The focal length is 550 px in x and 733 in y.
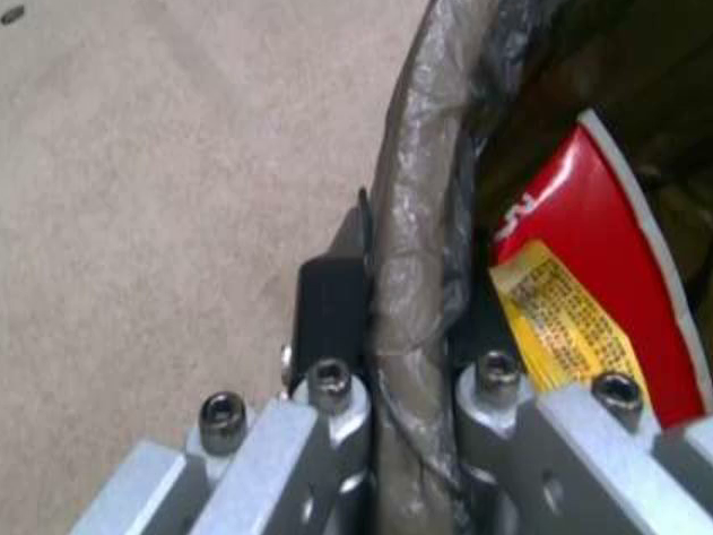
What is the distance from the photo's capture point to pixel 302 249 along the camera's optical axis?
698 millimetres

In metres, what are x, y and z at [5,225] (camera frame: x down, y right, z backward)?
(-0.044, -0.493, -0.746)

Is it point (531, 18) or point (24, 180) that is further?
point (24, 180)

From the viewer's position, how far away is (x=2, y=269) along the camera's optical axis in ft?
2.323

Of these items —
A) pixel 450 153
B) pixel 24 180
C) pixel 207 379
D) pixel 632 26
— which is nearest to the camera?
pixel 450 153

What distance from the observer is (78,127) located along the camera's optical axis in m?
0.848

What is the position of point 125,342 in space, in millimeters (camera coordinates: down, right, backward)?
(65, -272, -641)

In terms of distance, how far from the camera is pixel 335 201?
0.739m

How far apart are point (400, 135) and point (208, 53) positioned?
2.930 feet

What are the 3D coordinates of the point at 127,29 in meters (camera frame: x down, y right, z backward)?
(-0.329, -0.425, -0.982)

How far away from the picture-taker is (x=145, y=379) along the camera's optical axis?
61.6 cm

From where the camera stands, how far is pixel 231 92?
0.872 metres

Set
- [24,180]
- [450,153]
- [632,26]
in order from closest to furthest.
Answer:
[450,153], [632,26], [24,180]

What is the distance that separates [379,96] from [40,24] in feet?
2.217

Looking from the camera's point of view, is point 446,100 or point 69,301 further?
point 69,301

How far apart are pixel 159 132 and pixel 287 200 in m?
0.243

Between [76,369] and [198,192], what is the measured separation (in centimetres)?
23.6

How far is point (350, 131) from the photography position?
810mm

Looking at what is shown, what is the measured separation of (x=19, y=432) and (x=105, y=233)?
0.729 feet

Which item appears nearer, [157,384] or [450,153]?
[450,153]

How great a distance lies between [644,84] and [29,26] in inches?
44.27

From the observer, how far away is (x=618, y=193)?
0.695 feet

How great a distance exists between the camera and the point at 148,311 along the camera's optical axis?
2.174ft
